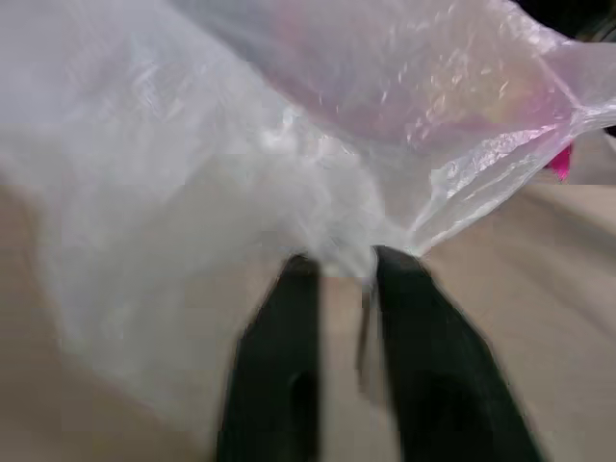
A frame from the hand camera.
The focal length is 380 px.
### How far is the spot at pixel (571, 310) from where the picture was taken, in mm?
204 mm, roughly.

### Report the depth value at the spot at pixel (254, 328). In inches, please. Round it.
That's 3 in.

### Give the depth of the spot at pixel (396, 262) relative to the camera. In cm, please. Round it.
Close to 8 cm.

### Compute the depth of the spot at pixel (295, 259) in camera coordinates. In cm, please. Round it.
Roughly 9 cm.

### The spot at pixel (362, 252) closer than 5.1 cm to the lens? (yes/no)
No

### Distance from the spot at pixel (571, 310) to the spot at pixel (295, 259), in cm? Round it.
19 cm or so.

